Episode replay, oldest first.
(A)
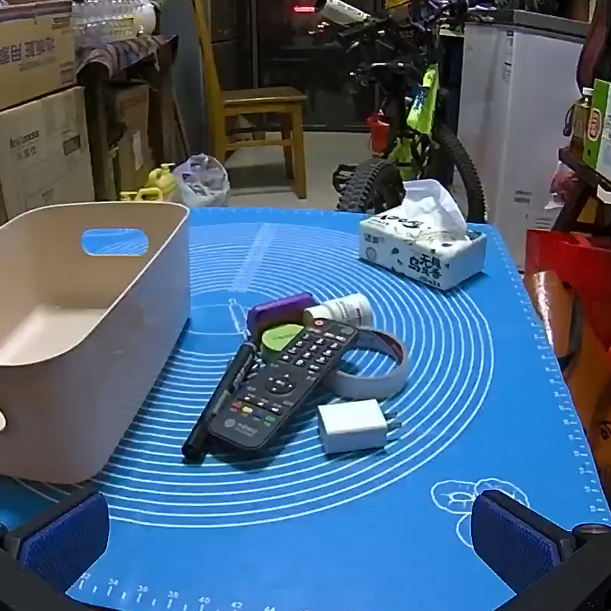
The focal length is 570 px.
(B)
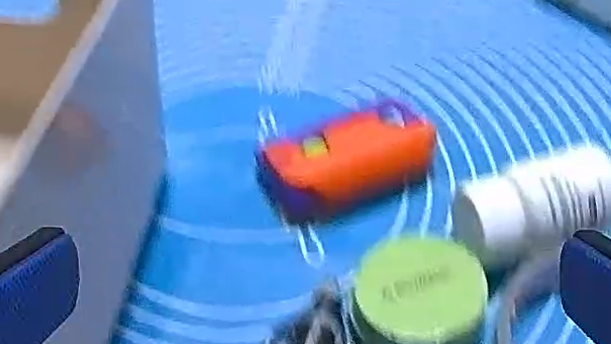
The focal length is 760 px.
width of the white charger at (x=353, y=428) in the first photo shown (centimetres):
5.1
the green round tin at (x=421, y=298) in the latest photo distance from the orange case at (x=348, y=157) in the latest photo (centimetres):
7.4
